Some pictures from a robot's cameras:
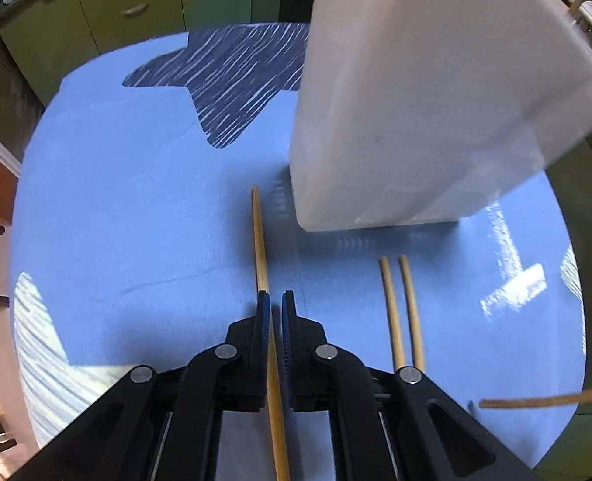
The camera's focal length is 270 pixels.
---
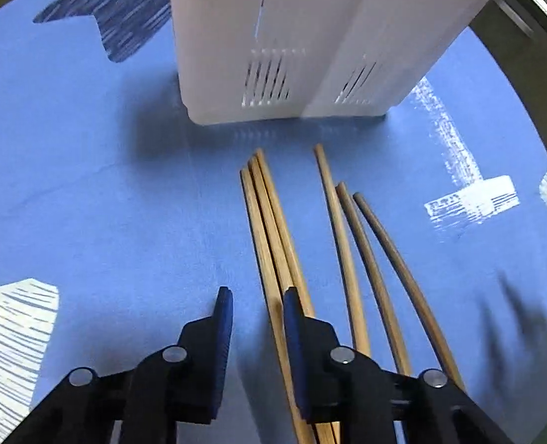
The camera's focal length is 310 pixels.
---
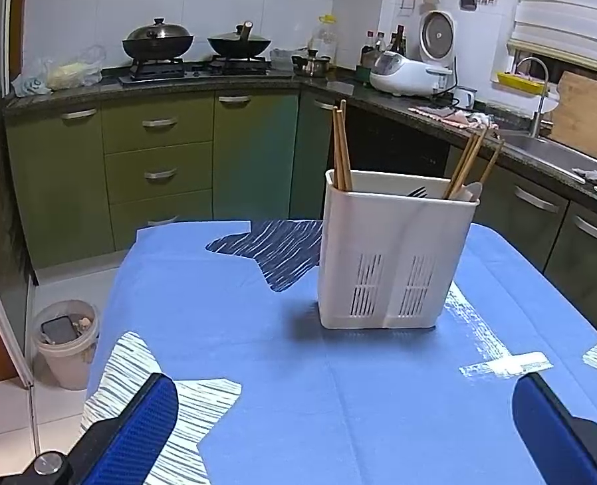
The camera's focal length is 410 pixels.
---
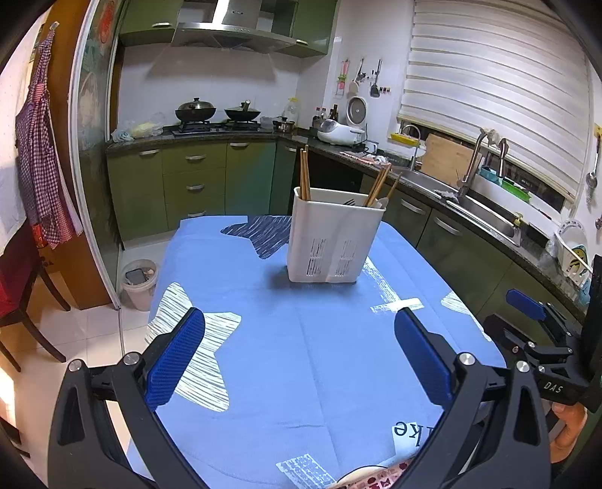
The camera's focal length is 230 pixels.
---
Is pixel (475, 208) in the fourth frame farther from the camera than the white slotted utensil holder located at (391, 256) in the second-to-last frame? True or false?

true

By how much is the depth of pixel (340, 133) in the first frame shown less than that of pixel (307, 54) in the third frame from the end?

4.3 centimeters

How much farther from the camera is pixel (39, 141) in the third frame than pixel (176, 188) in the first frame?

113.7 centimeters

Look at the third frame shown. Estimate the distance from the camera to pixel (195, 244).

56.1 centimeters

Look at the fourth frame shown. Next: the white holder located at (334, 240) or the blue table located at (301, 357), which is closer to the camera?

the blue table

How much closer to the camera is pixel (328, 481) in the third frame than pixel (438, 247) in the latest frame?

55.3 centimeters

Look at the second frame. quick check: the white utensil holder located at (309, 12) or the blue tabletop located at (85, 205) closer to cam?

the white utensil holder

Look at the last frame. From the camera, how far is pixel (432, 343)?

7.6 centimeters

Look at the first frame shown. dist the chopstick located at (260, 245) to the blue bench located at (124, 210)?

9.2 centimeters

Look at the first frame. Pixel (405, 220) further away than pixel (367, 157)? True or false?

true

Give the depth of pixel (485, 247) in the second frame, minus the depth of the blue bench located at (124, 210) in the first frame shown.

3.2 centimeters

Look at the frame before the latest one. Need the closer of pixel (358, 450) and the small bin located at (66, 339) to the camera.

pixel (358, 450)

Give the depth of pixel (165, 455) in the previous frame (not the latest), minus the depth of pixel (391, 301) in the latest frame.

-12.1 centimeters

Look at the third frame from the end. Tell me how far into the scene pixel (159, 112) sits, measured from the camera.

16.1 centimeters

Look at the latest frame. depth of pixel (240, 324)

31.3 centimeters

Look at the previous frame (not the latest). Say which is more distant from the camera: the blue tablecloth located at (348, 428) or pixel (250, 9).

pixel (250, 9)

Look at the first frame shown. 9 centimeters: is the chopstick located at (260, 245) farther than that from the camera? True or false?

true

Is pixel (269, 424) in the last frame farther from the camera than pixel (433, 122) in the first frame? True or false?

true

